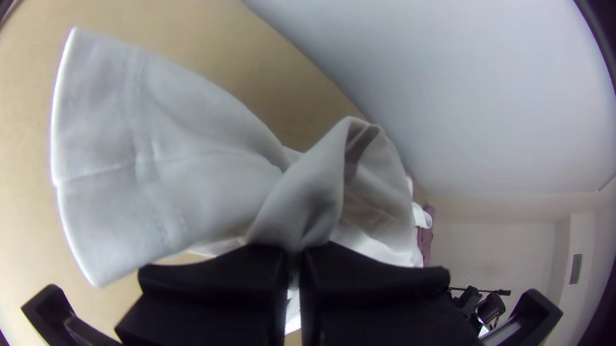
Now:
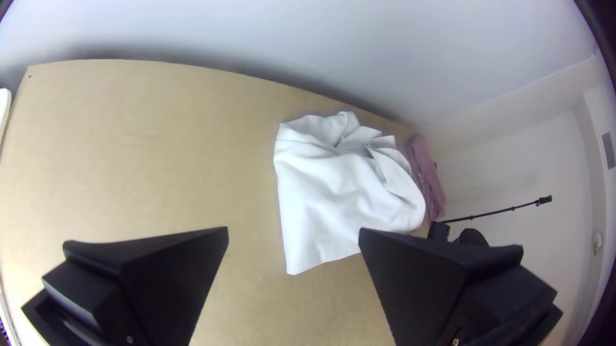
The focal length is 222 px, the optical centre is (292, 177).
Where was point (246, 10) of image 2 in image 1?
[381, 34]
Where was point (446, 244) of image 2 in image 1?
on the gripper
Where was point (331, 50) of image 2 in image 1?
[413, 108]
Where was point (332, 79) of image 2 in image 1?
[392, 130]
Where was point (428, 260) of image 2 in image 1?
on the gripper
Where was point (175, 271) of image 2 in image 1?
on the gripper
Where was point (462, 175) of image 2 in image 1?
[434, 242]
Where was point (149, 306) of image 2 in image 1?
on the gripper
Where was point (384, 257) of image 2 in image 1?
on the gripper
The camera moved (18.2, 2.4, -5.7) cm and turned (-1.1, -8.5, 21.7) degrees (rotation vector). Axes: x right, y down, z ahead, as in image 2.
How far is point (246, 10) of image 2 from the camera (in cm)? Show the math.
Same point in image 1: (381, 34)
Lens distortion: too large to triangulate
Depth by eye ≈ 33.7 cm
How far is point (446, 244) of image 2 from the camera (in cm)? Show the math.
Same point in image 1: it moves with the camera, so can't triangulate
Depth by eye ≈ 5.9 cm
